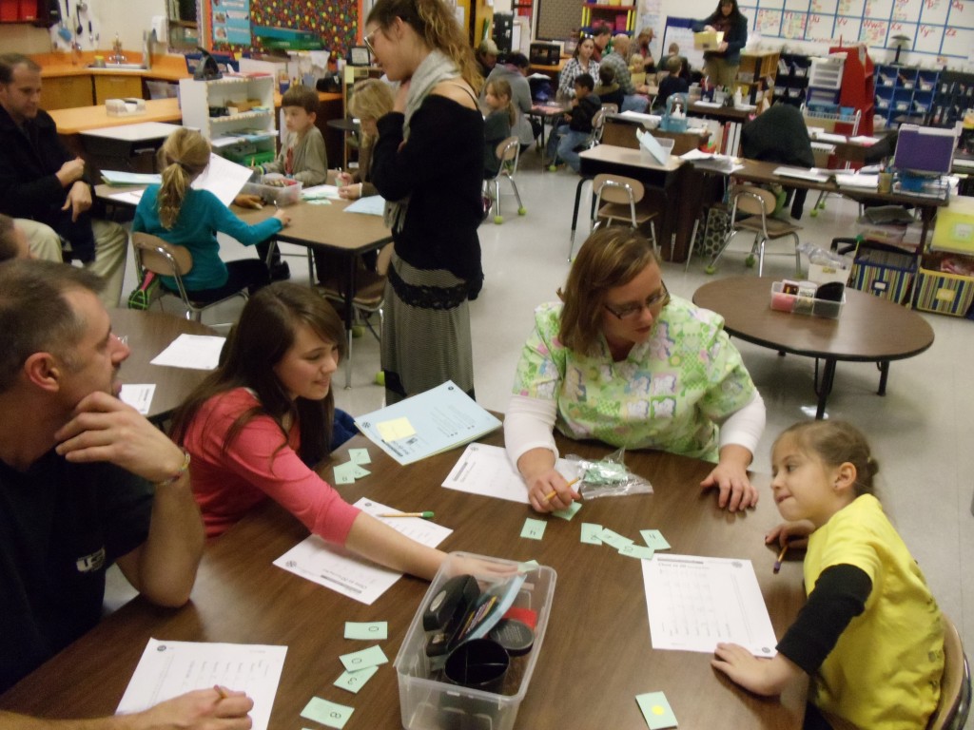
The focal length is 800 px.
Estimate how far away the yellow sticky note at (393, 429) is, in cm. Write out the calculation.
Endpoints: (379, 434), (412, 425)
True span ≈ 8.2 cm
Span in the image = √((412 - 379)² + (434 - 425)²) = 34 px
Depth = focal length · true span / span in the image = 800 · 8.2 / 34 = 192.9 cm
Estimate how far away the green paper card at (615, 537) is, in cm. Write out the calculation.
Endpoints: (601, 531), (632, 545)
True span ≈ 6.6 cm
Span in the image = √((632 - 601)² + (545 - 531)²) = 34 px
Depth = focal length · true span / span in the image = 800 · 6.6 / 34 = 155.3 cm
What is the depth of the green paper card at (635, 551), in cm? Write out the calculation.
Endpoints: (617, 548), (653, 556)
True span ≈ 6.9 cm
Span in the image = √((653 - 617)² + (556 - 548)²) = 37 px
Depth = focal length · true span / span in the image = 800 · 6.9 / 37 = 149.2 cm
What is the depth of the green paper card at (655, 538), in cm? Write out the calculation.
Endpoints: (640, 531), (670, 548)
True span ≈ 6.9 cm
Span in the image = √((670 - 640)² + (548 - 531)²) = 34 px
Depth = focal length · true span / span in the image = 800 · 6.9 / 34 = 162.4 cm
